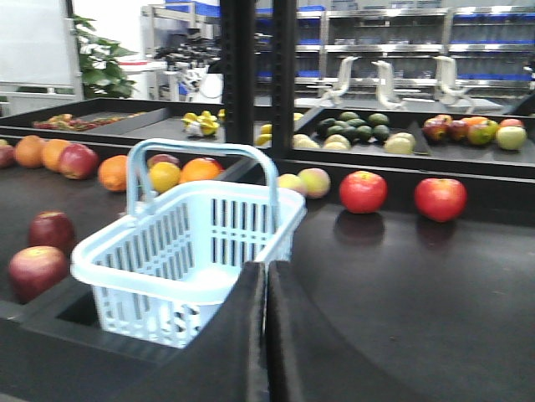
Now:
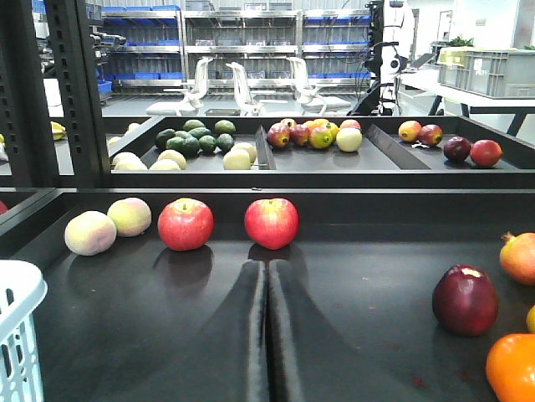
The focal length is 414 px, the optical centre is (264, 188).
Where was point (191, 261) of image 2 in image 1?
[366, 222]
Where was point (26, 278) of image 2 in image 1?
[290, 199]
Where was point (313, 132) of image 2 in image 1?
[472, 128]
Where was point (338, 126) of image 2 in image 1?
[499, 124]
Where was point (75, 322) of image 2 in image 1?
hidden
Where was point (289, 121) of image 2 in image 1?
[445, 117]
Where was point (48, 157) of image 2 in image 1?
[249, 133]
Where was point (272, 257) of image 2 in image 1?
[439, 228]
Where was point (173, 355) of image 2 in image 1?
[367, 280]
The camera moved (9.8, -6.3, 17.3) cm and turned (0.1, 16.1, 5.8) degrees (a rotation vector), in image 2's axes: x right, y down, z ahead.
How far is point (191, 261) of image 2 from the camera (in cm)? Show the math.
Same point in image 1: (366, 222)
Lens distortion: small
Corrected for the turn = (366, 222) rotated by (-0.1, -16.1, -5.8) degrees = (251, 217)
Parallax in x = 251 - 191 = 60 px
Pixels from centre = 251 - 264 = -13 px
Depth = (focal length × move right - pixels from centre × move ahead) / parallax = (414 × 9.8 - (-13) × 17.3) / 60 = (4057.2 - (-224.9)) / 60 = 4282.1 / 60 = 71.4 cm
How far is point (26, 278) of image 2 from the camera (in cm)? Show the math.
Same point in image 1: (290, 199)
Lens distortion: small
Corrected for the turn = (290, 199) rotated by (-0.1, -16.1, -5.8) degrees = (173, 203)
Parallax in x = 173 - 26 = 147 px
Pixels from centre = 173 - 264 = -91 px
Depth = (focal length × move right - pixels from centre × move ahead) / parallax = (414 × 9.8 - (-91) × 17.3) / 147 = (4057.2 - (-1574.3)) / 147 = 5631.5 / 147 = 38.3 cm
